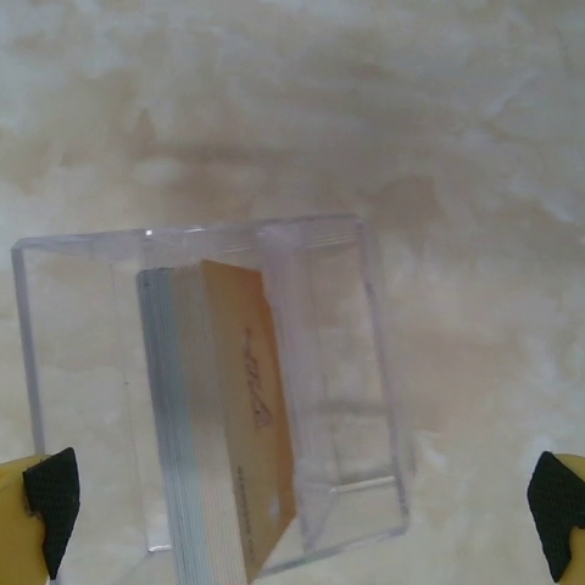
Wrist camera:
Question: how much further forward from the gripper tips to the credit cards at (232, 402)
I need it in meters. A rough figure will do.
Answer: 0.04 meters

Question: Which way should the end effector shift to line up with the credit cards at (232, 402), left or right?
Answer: left

